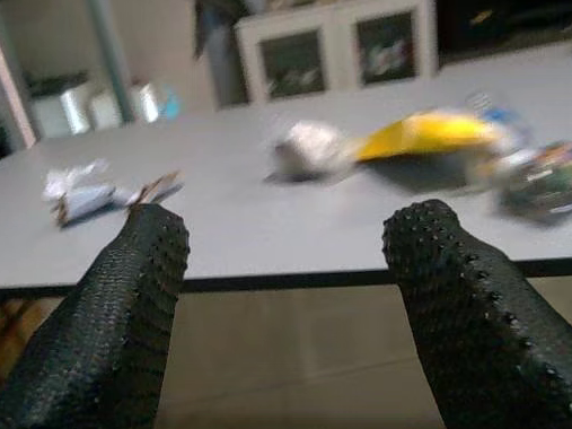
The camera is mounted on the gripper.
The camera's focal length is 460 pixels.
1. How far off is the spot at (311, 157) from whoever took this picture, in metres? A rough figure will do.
I'd estimate 0.47 metres.
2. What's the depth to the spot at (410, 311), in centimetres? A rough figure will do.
Looks like 10 centimetres.
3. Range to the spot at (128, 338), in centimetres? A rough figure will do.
Approximately 6 centimetres.
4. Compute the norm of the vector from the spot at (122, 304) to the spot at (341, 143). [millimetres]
It's about 448 millimetres.
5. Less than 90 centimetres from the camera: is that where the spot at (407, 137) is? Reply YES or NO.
YES
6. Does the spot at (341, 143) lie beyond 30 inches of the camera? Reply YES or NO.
NO
